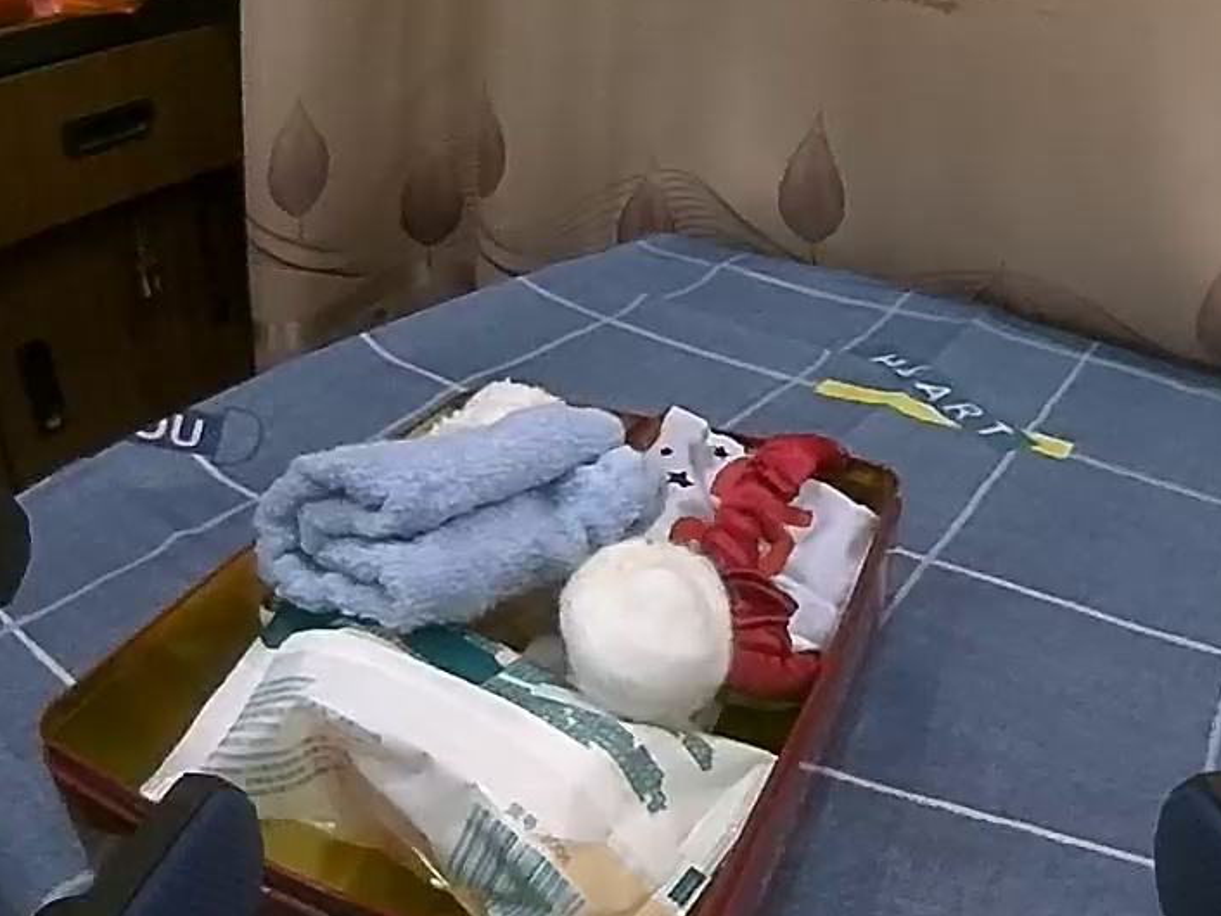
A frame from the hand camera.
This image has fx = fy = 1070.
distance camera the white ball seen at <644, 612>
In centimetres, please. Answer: It's about 24.6 cm away.
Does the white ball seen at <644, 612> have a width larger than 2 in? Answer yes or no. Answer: No
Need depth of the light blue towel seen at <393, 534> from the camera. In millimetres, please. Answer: Looks like 250 mm.
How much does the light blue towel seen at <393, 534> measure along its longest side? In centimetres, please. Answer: It's about 11.5 cm long.
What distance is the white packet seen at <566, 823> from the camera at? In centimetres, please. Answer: Looks like 21.4 cm.
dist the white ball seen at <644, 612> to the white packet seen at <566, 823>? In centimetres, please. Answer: My estimate is 5.4 cm.
